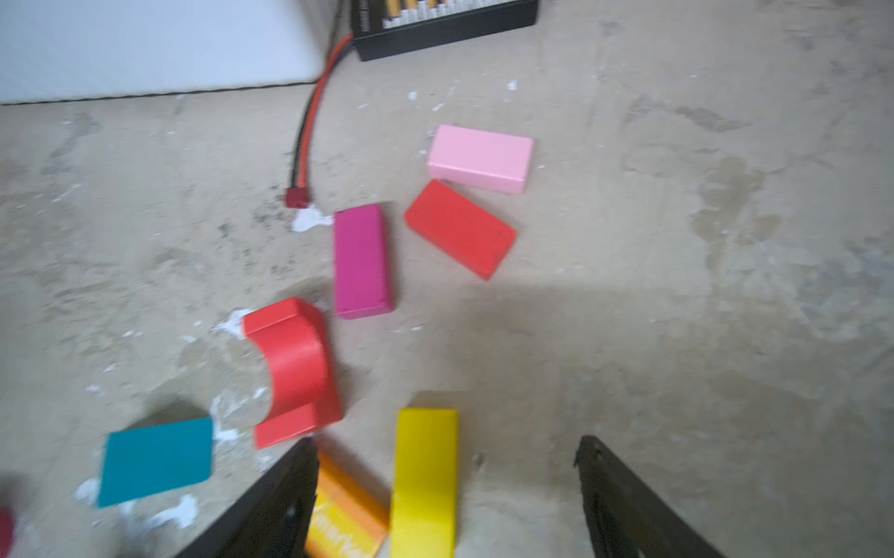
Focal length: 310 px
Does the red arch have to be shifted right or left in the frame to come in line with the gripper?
right
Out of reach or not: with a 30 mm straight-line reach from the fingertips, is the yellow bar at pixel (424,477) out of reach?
yes
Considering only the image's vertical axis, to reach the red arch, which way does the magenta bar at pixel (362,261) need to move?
down
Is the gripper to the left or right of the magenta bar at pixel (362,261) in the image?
right
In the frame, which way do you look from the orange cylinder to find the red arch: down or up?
up
